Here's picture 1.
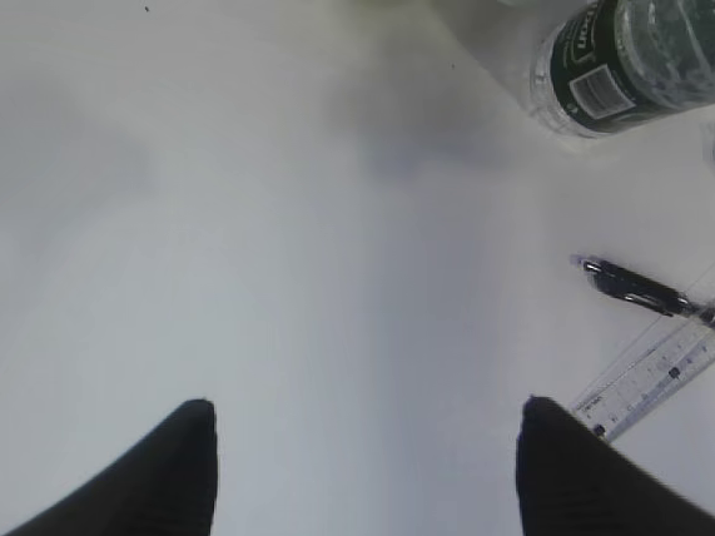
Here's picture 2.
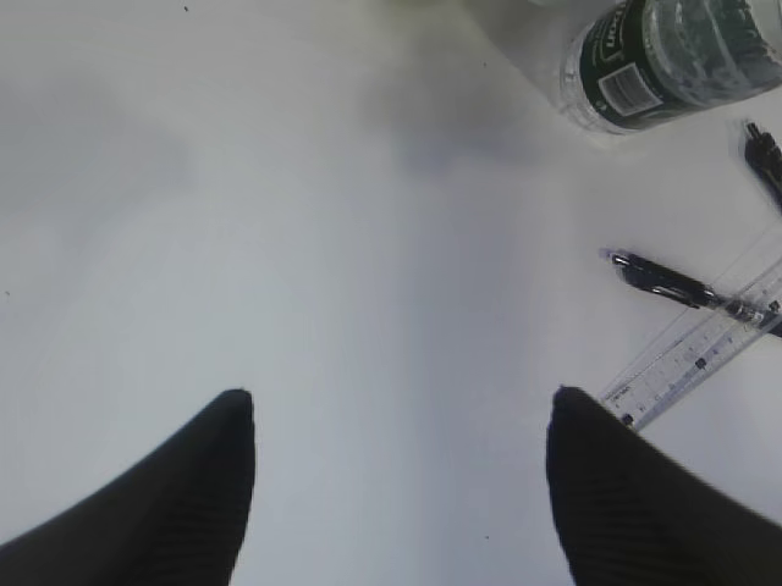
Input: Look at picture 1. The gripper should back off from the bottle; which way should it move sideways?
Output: Left
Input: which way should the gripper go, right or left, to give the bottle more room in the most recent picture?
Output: Left
